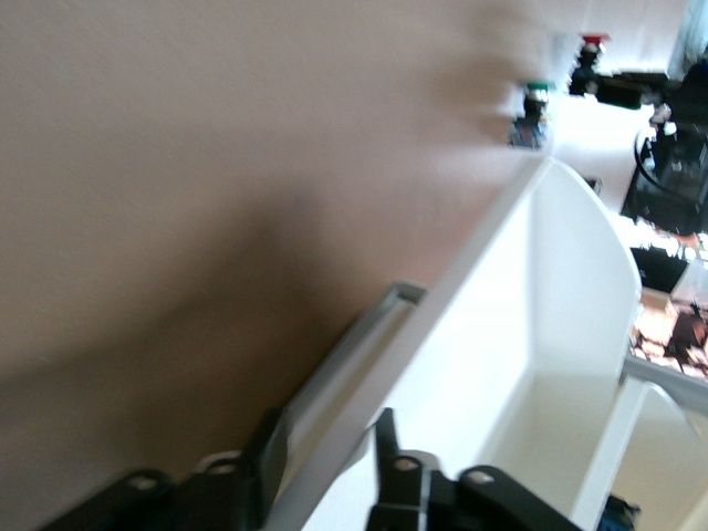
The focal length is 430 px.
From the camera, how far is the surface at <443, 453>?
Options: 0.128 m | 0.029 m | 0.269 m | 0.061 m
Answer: 0.269 m
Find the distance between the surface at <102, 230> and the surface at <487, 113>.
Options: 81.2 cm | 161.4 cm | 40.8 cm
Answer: 40.8 cm
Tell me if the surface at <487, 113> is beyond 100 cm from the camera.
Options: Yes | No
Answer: No
